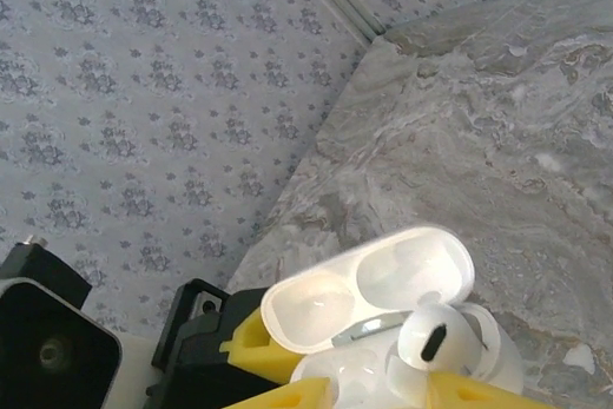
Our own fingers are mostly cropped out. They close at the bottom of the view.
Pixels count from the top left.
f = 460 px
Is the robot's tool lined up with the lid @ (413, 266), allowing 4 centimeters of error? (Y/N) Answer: Y.
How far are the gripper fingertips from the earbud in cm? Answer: Approx. 1.7 centimeters.
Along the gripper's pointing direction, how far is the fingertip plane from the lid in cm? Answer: Approx. 3.0 centimeters.
